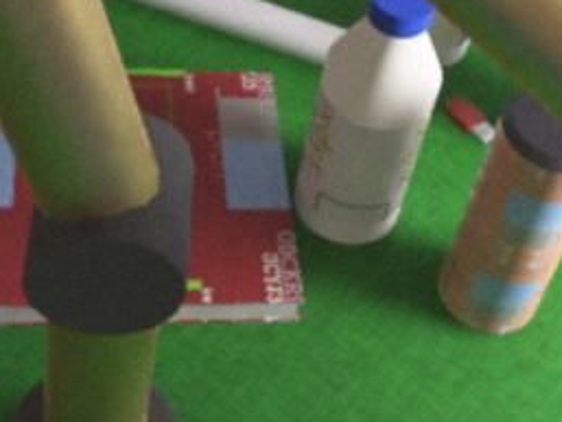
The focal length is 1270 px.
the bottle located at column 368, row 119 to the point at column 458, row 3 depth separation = 30.2cm.
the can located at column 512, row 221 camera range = 58.9cm.
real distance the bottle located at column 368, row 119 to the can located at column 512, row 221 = 8.6cm.
